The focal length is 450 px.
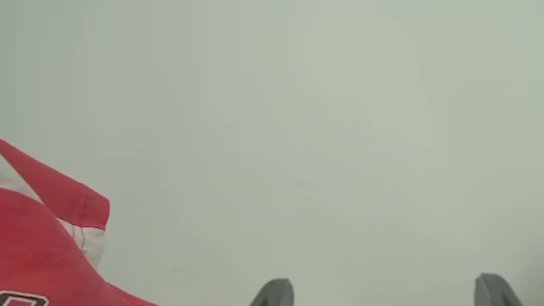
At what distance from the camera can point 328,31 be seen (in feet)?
1.884

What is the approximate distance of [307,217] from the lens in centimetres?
67.6

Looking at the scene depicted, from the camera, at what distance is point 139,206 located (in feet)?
2.510

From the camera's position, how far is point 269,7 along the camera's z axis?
1.930ft

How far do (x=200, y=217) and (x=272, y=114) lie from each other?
0.211 metres

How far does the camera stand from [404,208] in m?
0.621

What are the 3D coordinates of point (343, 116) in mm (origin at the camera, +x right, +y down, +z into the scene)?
(91, -48, 604)

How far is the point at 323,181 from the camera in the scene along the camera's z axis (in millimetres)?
647

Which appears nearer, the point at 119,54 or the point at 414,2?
the point at 414,2

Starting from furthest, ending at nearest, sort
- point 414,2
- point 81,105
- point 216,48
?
point 81,105
point 216,48
point 414,2

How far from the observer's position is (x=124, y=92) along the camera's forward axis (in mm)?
696

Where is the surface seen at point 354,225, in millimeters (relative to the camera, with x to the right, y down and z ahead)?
(117, 103, 657)

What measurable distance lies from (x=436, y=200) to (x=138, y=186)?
1.464 ft

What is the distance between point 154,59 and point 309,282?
15.01 inches

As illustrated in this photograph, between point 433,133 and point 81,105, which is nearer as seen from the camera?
point 433,133

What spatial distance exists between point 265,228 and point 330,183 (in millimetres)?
133

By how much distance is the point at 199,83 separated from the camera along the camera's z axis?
65.3 centimetres

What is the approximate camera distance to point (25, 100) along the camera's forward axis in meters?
0.752

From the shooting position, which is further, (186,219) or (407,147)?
(186,219)

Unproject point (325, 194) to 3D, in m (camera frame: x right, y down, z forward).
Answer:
(0.074, 0.057, 0.652)

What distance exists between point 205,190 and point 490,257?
43.4 centimetres

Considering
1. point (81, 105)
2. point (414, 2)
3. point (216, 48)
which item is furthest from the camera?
point (81, 105)

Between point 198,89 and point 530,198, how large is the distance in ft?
1.520
